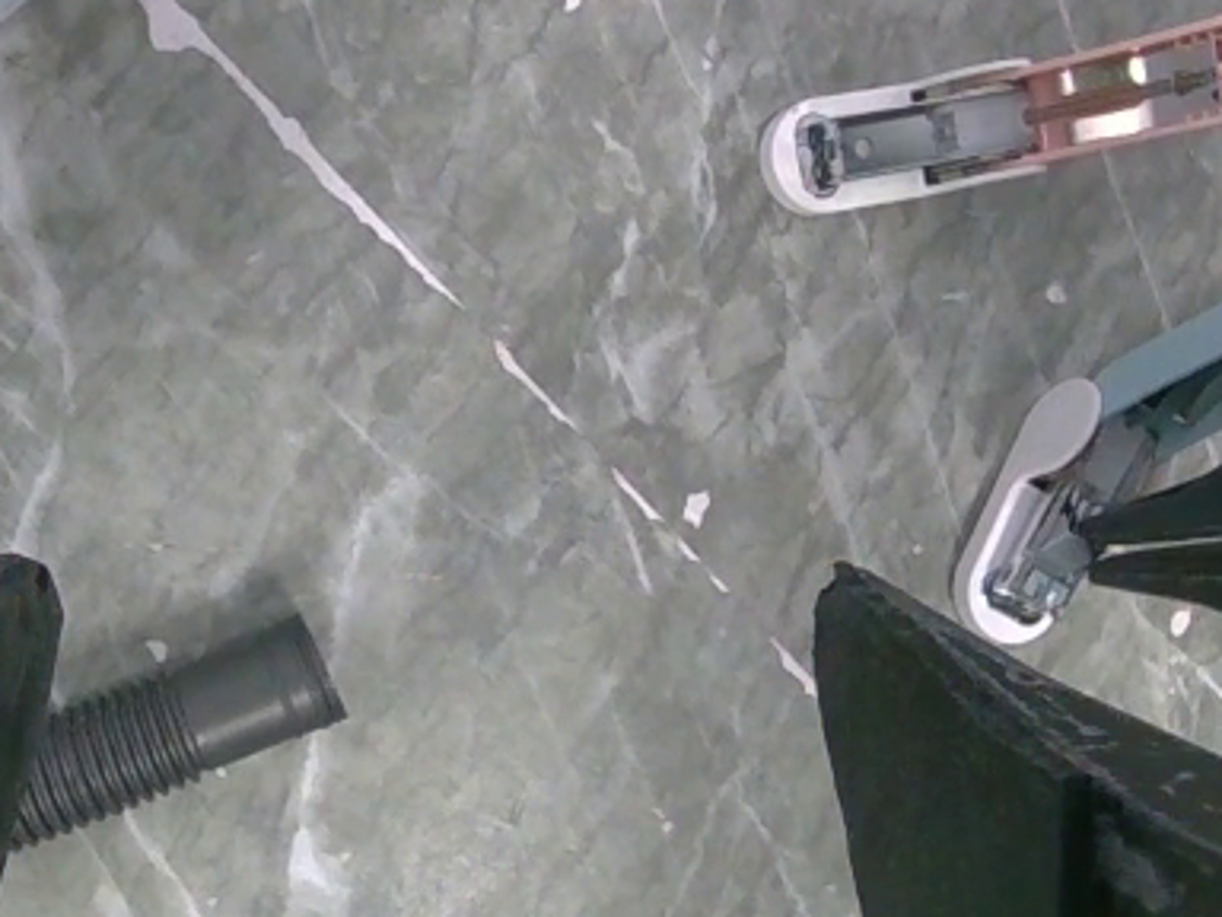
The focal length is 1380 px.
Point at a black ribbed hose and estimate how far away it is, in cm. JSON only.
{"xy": [237, 702], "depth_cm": 28.1}
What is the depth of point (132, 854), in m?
0.300
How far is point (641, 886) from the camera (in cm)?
32.9
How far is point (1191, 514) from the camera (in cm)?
28.3
